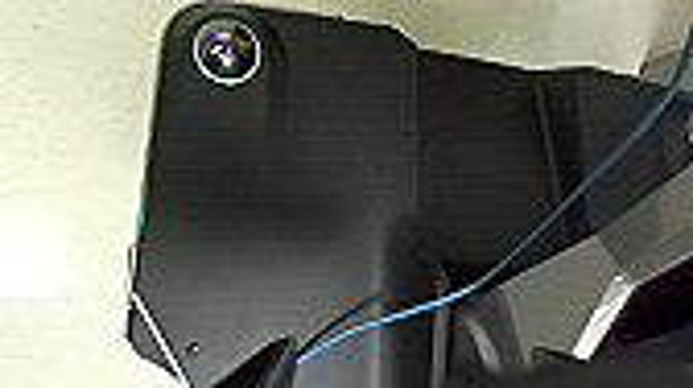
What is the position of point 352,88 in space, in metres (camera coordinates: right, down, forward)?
(0.006, -0.092, 0.328)

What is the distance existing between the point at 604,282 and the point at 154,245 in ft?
0.959

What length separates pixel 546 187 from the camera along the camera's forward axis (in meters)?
0.424

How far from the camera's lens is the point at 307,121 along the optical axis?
31.4cm

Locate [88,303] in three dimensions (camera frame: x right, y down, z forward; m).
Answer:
(-0.354, 0.150, 0.515)

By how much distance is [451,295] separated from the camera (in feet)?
0.915

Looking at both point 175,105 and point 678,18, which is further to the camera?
point 678,18

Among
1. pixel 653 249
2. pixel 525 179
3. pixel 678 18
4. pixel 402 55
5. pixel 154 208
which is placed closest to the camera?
pixel 653 249

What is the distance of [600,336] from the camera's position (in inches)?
8.34

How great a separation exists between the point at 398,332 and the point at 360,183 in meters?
0.122

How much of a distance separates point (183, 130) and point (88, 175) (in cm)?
33.1

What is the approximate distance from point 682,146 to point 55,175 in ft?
2.625

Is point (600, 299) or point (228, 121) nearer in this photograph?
point (600, 299)

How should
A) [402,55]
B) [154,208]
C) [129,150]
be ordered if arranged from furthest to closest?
[129,150]
[402,55]
[154,208]

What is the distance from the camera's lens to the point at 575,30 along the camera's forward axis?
75.1 centimetres

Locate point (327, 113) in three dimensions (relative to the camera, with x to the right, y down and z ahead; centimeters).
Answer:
(-1.6, -6.9, 32.0)

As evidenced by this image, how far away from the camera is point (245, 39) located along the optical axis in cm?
29.8

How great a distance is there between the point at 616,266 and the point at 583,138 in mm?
247

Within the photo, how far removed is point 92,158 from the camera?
20.64 inches

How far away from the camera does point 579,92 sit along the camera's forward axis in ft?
1.350

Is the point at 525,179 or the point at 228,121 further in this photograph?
the point at 525,179

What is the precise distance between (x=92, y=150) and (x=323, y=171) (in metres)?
0.400

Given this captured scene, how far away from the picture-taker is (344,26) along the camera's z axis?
0.332m
